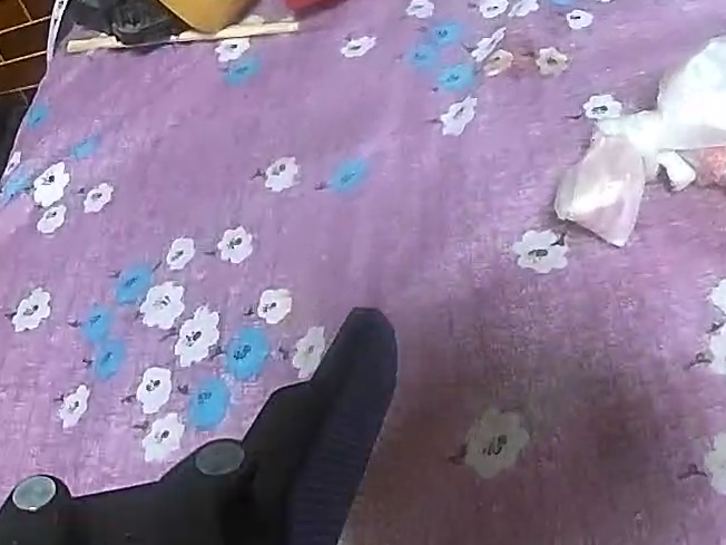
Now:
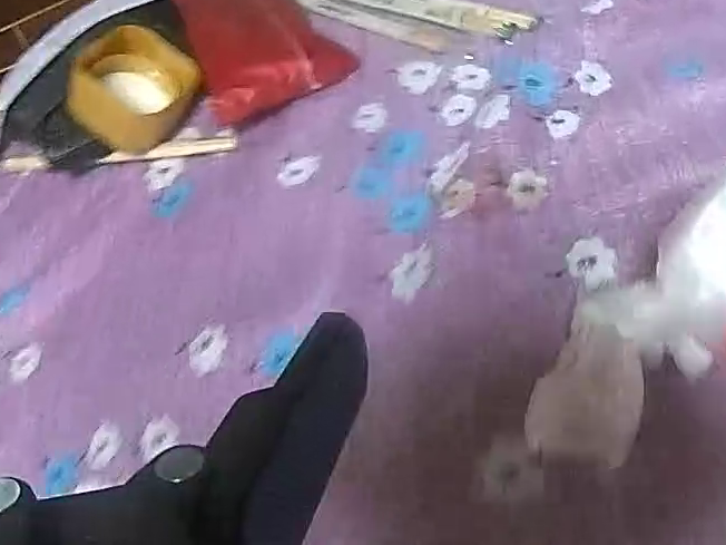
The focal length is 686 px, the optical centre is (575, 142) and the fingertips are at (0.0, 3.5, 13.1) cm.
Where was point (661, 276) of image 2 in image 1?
[660, 102]
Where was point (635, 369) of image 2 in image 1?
[638, 166]
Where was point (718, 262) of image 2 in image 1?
[703, 94]
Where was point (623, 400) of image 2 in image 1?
[628, 183]
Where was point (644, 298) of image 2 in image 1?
[646, 119]
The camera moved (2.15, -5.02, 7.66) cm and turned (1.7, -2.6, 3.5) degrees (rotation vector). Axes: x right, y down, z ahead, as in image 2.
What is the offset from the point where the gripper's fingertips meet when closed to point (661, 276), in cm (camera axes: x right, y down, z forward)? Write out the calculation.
Same point in image 1: (660, 102)
Lens distortion: small
Corrected for the turn = (660, 102) rotated by (-1.7, 2.6, -3.5) degrees = (690, 116)
Shift in y = 116 − 276 = -160 px
Pixels from centre = 116 − 142 = -26 px
Depth = (focal length × move down − pixels from centre × move ahead) / shift = (686 × (-5.02) − (-26) × 7.66) / (-160) = (-3443.72 − (-199.16)) / (-160) = -3244.56 / (-160) = 20.3 cm
Right of the camera = (x − centre x) × depth / focal length = (661 − 575) × 20.3 / 686 = 2.5 cm
Down from the camera = (y − centre y) × depth / focal length = (276 − 142) × 20.3 / 686 = 4.0 cm
Offset = (right, down, depth) − fingertips = (2.5, 4.0, 20.3) − (0.0, 3.5, 13.1) = (2.5, 0.5, 7.2) cm
Would the fingertips close on that exact spot? no
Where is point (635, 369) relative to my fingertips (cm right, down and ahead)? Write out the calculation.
Same point in image 1: (638, 166)
Lens distortion: small
Corrected for the turn = (638, 166) rotated by (-1.7, 2.6, -3.5) degrees = (672, 182)
Shift in y = 182 − 369 = -187 px
Pixels from centre = 182 − 142 = 40 px
Depth = (focal length × move down − pixels from centre × move ahead) / shift = (686 × (-5.02) − 40 × 7.66) / (-187) = (-3443.72 − 306.4) / (-187) = -3750.12 / (-187) = 20.1 cm
Right of the camera ≈ 1.8 cm
Down from the camera ≈ 6.9 cm
Offset = (right, down, depth) − fingertips = (1.8, 6.9, 20.1) − (0.0, 3.5, 13.1) = (1.8, 3.4, 7.0) cm
Would the fingertips close on that exact spot? no
